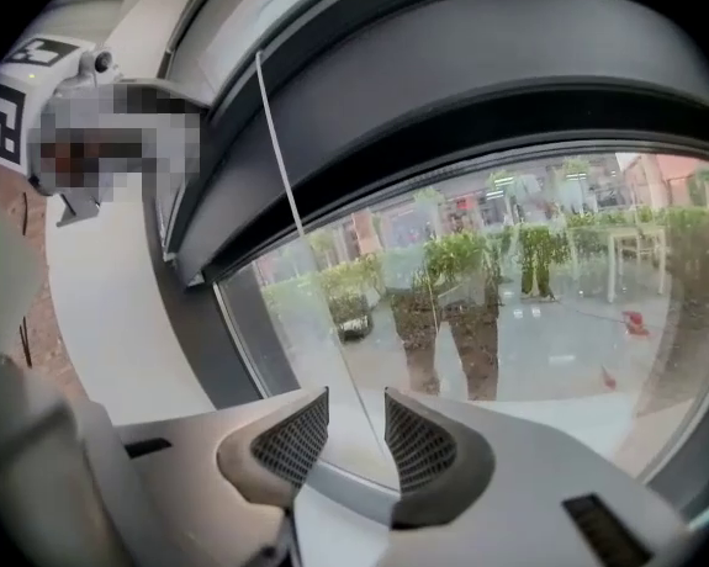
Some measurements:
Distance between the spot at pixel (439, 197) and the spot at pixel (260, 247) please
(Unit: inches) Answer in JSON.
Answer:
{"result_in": 8.2}
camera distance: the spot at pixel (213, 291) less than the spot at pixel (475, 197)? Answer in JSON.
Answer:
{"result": false}
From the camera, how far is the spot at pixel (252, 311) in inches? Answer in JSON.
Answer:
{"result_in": 13.9}
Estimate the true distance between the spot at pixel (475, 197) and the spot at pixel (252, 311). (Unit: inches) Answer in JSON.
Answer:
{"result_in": 15.8}
